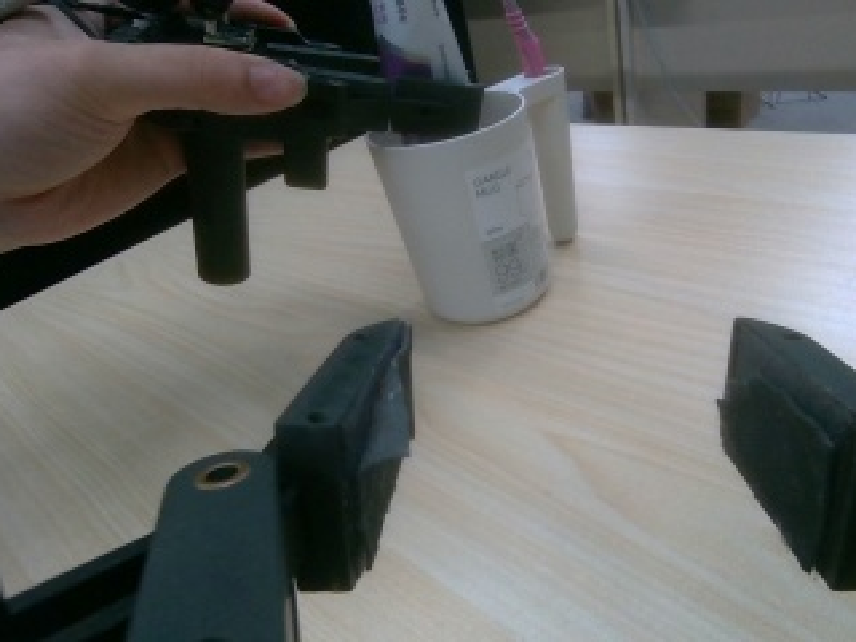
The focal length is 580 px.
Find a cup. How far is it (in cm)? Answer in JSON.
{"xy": [464, 188], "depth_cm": 25.0}
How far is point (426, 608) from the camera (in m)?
0.178
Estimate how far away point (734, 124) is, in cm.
212.8
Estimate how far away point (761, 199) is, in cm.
35.2
